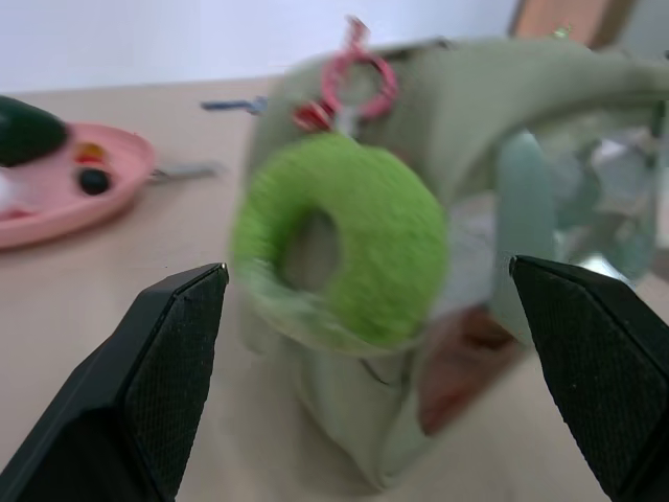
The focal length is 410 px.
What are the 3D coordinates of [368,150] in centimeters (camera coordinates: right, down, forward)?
(0.8, -2.7, 11.0)

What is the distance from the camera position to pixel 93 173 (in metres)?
0.294

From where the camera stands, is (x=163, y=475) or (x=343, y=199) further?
(x=343, y=199)

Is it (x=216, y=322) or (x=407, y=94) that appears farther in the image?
(x=407, y=94)

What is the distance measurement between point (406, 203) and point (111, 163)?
313 millimetres

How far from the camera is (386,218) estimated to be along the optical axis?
101 millimetres

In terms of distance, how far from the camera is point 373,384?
0.457 feet

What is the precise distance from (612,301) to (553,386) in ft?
0.078

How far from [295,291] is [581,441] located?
0.251 feet

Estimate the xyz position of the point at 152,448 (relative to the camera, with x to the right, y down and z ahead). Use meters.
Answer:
(-0.029, 0.031, 0.062)

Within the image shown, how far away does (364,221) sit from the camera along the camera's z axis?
0.338 feet

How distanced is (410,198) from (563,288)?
0.131 feet

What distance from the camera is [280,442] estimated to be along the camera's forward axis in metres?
0.179

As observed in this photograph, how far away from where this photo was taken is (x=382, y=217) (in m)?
0.102

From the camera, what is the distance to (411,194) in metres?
0.103

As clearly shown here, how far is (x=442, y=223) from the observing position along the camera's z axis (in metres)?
0.105

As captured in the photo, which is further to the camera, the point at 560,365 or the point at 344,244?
the point at 344,244

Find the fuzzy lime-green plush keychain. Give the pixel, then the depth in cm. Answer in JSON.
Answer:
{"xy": [340, 241], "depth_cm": 10.6}
